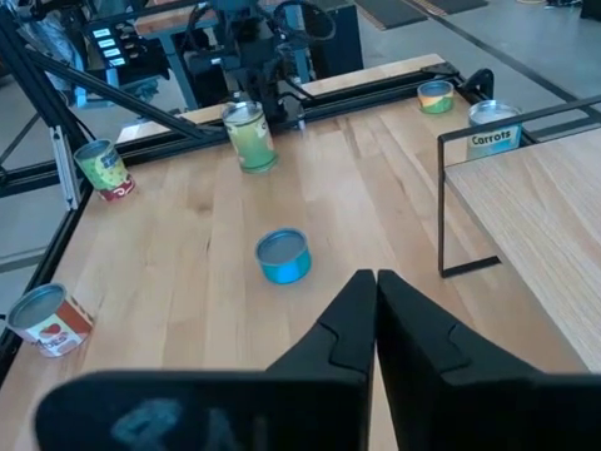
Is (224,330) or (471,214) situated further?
(224,330)

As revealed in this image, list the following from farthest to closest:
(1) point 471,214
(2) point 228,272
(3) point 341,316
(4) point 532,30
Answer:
(4) point 532,30, (2) point 228,272, (1) point 471,214, (3) point 341,316

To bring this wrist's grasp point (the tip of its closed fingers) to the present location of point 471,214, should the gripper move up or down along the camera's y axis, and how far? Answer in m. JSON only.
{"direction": "up", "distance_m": 0.027}

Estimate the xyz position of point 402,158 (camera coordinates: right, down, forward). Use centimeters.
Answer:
(16.3, -10.7, 63.6)

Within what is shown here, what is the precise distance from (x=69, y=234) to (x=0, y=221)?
233.6 cm

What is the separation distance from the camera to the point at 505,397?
1.66 inches

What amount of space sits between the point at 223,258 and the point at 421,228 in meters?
0.265

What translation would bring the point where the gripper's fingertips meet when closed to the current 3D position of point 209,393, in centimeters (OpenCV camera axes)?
(-2.8, -0.4, -7.3)

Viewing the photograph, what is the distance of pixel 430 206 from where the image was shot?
0.539 metres

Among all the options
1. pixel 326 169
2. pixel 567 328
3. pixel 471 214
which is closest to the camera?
pixel 567 328

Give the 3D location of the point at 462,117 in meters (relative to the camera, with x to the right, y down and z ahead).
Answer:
(0.285, -0.190, 0.689)

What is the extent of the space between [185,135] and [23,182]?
32.4 cm

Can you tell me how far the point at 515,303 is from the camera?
40.0 centimetres

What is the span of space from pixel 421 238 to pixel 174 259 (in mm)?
335

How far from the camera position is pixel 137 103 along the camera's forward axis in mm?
754

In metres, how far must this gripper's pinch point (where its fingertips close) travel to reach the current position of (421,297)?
0.023

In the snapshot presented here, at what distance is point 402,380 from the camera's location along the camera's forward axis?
0.081 m

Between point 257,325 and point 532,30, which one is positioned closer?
point 257,325

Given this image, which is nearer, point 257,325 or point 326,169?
point 257,325

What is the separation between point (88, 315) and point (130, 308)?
4.9 centimetres

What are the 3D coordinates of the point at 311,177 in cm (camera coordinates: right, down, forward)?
(1.8, -7.7, 65.4)

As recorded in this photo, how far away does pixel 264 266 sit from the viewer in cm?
48.6

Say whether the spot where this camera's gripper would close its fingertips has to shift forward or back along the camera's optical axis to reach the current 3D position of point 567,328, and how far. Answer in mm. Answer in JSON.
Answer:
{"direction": "forward", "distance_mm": 113}

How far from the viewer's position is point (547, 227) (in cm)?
27.9

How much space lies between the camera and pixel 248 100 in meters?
0.658

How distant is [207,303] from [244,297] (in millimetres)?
47

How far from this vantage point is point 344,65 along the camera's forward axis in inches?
104.31
